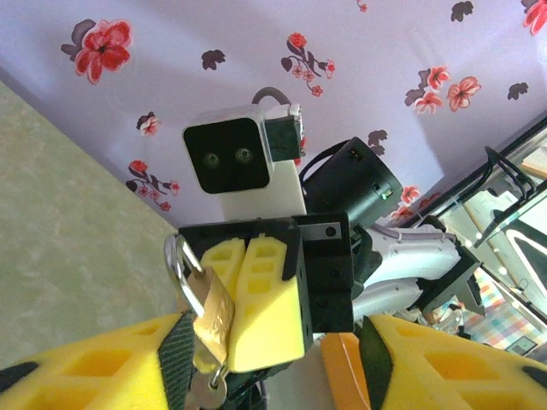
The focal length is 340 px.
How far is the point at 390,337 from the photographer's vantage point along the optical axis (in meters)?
0.076

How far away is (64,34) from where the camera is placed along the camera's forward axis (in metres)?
0.541

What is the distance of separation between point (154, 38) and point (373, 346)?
616mm

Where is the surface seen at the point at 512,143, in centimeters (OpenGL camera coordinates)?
(51.0, 13.2, -70.9)

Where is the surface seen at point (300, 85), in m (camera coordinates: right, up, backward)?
(0.050, 0.221, -0.624)

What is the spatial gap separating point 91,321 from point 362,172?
12.42 inches

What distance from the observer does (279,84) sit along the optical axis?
2.029ft

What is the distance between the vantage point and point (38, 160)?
0.455m

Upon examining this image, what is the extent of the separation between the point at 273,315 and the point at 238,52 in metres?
0.558

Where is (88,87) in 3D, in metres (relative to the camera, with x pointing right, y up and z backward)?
(-0.320, 0.203, -0.576)

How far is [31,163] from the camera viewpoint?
1.444 ft

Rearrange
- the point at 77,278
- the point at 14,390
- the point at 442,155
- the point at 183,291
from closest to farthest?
the point at 14,390
the point at 183,291
the point at 77,278
the point at 442,155

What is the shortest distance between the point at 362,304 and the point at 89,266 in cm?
32.9

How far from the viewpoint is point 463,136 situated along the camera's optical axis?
69.7 cm

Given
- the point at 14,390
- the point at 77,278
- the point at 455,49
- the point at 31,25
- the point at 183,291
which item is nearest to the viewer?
the point at 14,390

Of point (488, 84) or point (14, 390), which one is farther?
point (488, 84)

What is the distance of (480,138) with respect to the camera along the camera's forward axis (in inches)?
27.71

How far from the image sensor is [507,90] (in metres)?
0.671

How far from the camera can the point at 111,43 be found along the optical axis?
0.555 m

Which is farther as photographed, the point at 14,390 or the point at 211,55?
the point at 211,55

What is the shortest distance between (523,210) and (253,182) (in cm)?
57.5

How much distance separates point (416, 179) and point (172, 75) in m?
0.536

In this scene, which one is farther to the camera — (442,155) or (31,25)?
(442,155)
